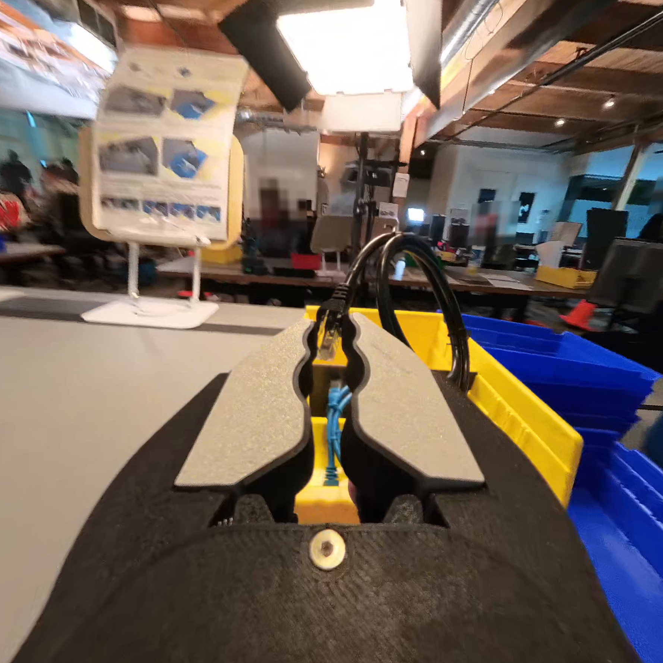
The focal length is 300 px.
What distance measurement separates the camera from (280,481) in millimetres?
68

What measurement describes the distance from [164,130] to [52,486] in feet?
2.177

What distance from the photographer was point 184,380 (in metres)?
0.427

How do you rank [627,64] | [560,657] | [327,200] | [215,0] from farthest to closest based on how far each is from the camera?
[627,64]
[215,0]
[327,200]
[560,657]

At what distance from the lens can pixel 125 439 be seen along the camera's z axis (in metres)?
0.317

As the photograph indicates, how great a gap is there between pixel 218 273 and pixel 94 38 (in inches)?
144.24

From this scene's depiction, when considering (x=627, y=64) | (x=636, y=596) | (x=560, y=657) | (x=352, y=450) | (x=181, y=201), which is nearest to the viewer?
(x=560, y=657)

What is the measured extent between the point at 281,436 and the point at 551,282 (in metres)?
2.583

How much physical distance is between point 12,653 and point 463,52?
4.834m

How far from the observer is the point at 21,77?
5.056 metres

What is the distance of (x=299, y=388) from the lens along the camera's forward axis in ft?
0.296

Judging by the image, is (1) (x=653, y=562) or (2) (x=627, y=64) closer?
(1) (x=653, y=562)

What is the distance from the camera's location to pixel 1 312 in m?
0.608

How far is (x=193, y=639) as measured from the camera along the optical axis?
40 mm

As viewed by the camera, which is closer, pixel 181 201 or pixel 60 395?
pixel 60 395

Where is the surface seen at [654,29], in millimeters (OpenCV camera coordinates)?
(3745, -3494, 3577)

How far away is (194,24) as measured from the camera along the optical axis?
4.426 meters

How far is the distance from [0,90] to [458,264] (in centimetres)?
775.8

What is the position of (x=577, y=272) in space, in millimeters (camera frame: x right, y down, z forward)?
(1584, -376, 1934)

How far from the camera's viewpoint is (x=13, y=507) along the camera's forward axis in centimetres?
24.0

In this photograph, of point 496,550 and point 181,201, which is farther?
point 181,201

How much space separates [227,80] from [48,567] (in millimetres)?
833

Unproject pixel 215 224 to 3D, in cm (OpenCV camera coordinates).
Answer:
(-24.2, -22.3, 64.4)
